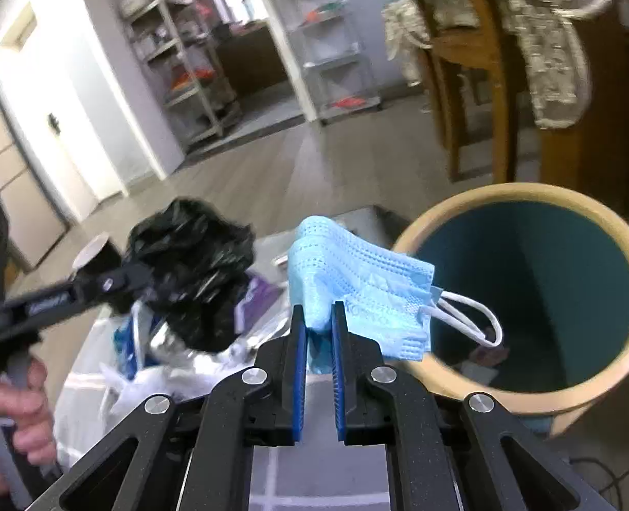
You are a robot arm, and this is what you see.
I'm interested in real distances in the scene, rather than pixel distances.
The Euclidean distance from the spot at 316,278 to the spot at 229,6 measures 174.4 inches.
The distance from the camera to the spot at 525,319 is 15.1 inches.
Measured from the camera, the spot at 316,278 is 5.2 inches away.
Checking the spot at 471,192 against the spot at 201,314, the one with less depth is the spot at 201,314.
